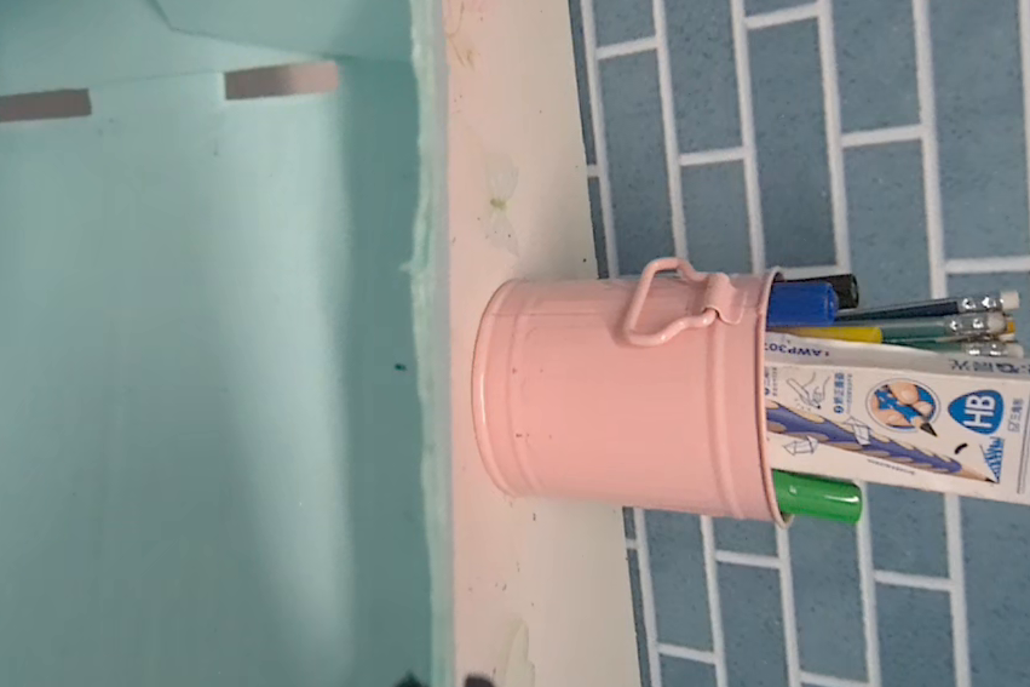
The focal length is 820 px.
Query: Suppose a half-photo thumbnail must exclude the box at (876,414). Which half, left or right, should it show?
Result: left
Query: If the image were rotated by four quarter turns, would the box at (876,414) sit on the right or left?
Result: right
